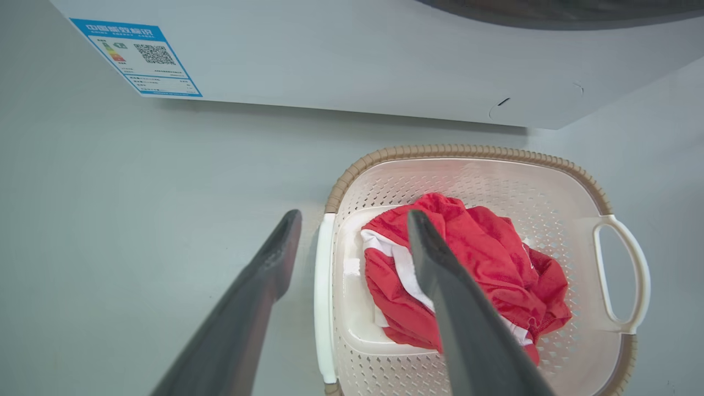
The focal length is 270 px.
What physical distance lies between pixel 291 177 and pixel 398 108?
0.558 ft

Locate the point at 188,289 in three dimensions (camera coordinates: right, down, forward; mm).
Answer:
(-187, 90, 298)

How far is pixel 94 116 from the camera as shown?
31.4 cm

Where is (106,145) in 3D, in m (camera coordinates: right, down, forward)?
(-0.301, -0.079, 0.312)

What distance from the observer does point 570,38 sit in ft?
0.772

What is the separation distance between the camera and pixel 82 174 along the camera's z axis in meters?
0.300

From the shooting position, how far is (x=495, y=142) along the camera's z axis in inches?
17.57

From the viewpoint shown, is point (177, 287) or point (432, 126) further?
point (432, 126)

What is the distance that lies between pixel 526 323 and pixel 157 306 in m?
0.397

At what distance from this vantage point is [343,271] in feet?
1.016

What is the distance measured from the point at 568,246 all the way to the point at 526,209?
0.198 feet

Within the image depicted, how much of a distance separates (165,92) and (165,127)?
0.045 meters

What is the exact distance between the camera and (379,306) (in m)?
0.285

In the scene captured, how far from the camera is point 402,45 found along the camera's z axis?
0.247m

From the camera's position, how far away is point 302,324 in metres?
0.308

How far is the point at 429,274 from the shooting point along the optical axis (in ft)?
0.286

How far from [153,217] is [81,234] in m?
0.078

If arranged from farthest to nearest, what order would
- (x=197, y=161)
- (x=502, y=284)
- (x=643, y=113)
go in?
(x=643, y=113) > (x=197, y=161) > (x=502, y=284)

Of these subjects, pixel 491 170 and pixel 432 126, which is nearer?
pixel 491 170

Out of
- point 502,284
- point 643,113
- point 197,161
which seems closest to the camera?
point 502,284

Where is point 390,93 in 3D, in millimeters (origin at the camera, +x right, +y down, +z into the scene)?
(45, -142, 322)

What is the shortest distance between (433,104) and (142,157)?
0.372 m
